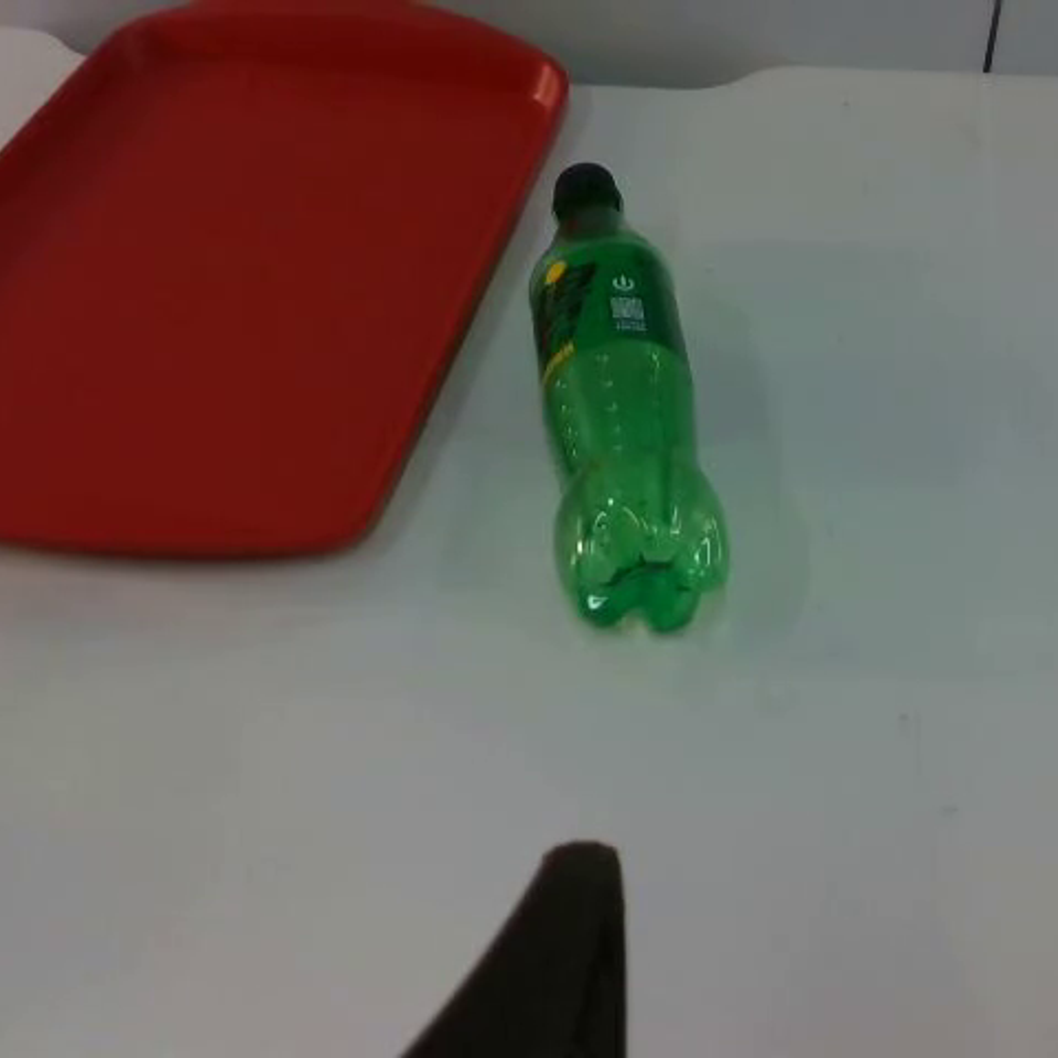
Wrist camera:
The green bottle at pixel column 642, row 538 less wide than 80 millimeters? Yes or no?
Yes.
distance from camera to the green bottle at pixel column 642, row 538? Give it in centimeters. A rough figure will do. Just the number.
46
